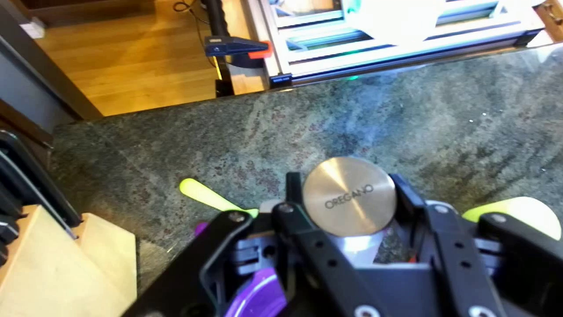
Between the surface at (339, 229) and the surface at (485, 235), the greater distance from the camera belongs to the surface at (339, 229).
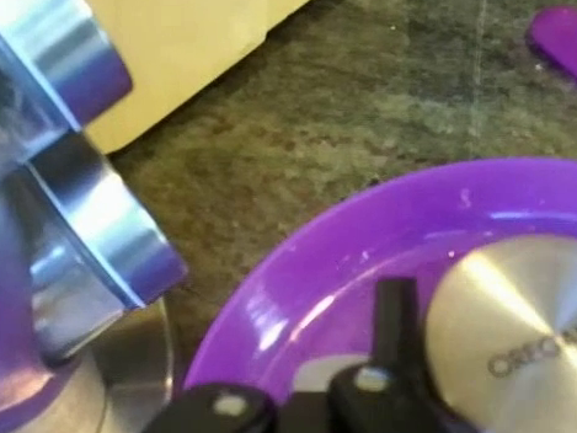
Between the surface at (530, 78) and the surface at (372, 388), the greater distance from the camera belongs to the surface at (530, 78).
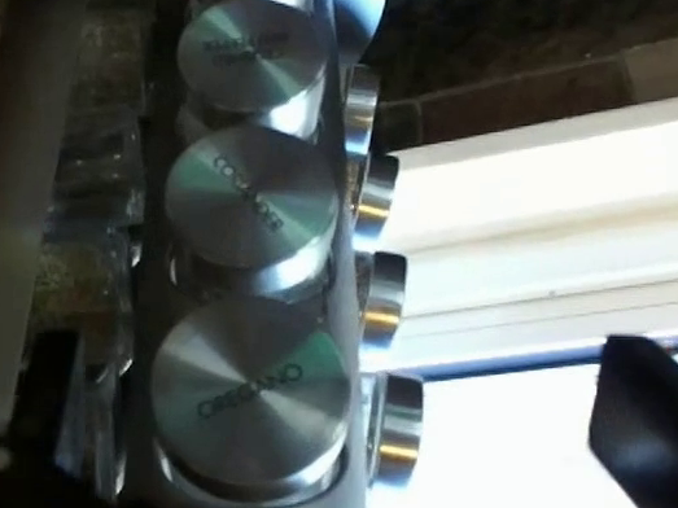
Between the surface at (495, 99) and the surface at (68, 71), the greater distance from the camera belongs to the surface at (495, 99).
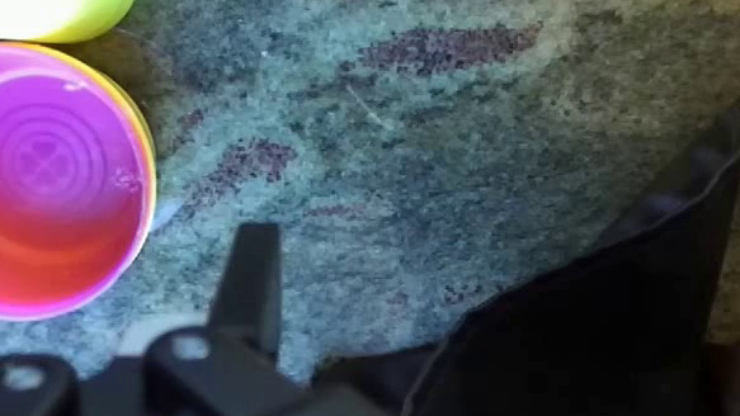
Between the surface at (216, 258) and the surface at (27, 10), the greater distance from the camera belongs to the surface at (216, 258).
